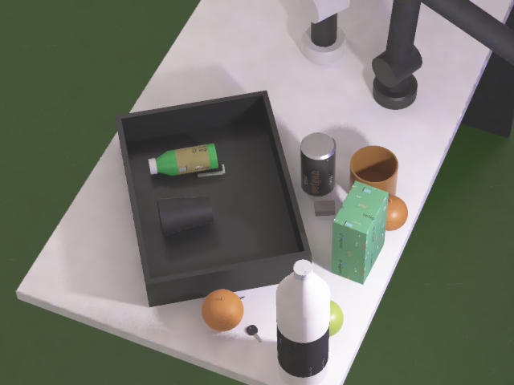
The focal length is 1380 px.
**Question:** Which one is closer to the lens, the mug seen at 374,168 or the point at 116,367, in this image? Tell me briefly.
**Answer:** That would be the mug seen at 374,168.

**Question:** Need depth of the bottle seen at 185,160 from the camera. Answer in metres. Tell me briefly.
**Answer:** Around 2.64 m.

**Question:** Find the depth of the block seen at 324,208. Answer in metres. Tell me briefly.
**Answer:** Looks like 2.60 m.

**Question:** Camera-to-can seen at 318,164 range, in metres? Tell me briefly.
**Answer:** It's roughly 2.55 m from the lens.

